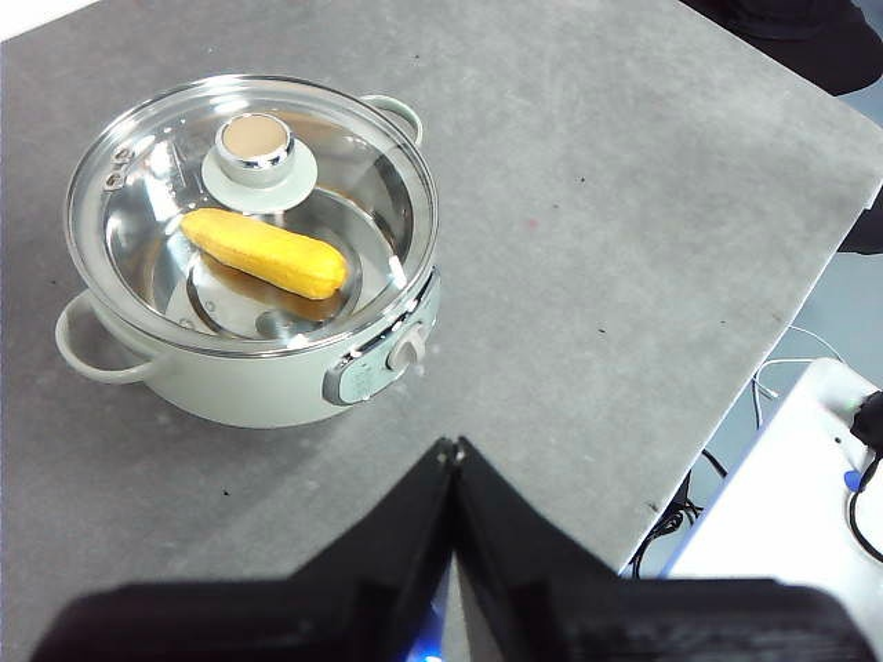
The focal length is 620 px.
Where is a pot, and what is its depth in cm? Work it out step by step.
Position in the image: (305, 157)
Endpoints: (66, 234), (433, 266)
Apparent span = sqrt((433 - 66)**2 + (266 - 234)**2) = 368 px
Actual span ~ 23.1 cm
Distance from the camera = focal length * actual span / apparent span = 620 * 23.1 / 368 = 38.9 cm
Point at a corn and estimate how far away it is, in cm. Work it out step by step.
Position in the image: (301, 265)
Endpoints: (181, 225), (344, 279)
Apparent span = sqrt((344 - 181)**2 + (279 - 225)**2) = 172 px
Actual span ~ 12.8 cm
Distance from the camera = focal length * actual span / apparent span = 620 * 12.8 / 172 = 46.1 cm
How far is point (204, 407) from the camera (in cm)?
44.0
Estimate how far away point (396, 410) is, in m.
0.51
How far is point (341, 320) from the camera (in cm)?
39.6
